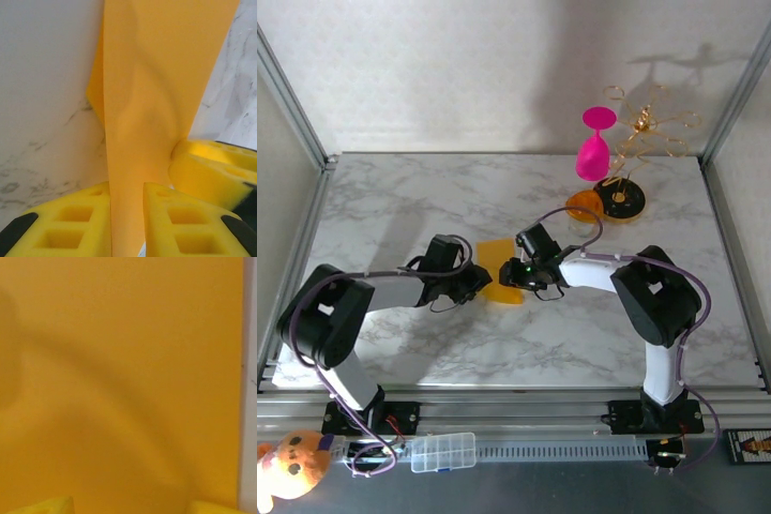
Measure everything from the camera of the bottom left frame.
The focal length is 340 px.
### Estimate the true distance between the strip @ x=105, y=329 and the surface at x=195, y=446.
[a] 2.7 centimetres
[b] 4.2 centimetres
[b]

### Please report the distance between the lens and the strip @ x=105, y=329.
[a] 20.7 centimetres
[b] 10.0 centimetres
[b]

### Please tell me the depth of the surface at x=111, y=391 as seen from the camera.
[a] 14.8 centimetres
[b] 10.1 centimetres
[b]

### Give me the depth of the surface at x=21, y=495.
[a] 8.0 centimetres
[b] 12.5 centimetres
[b]

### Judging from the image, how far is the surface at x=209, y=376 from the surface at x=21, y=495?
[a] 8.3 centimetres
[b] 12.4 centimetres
[a]

